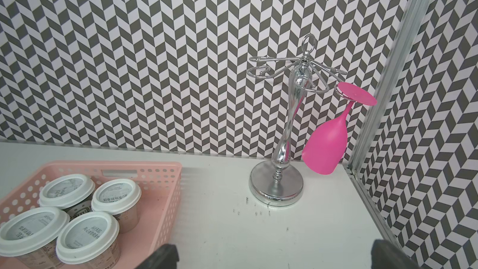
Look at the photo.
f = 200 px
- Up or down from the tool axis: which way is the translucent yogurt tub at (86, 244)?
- Down
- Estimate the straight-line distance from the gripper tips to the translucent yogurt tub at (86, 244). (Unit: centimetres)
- About 33.6 cm
